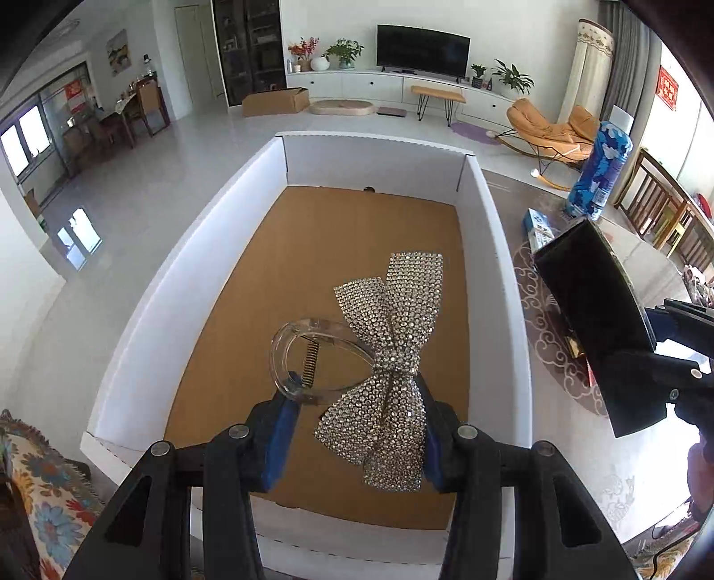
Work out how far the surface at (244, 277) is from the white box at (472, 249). about 28.7 centimetres
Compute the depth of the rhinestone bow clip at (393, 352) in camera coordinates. about 9.3 centimetres
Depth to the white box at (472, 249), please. about 30.7 centimetres
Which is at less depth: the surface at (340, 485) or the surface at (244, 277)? the surface at (340, 485)
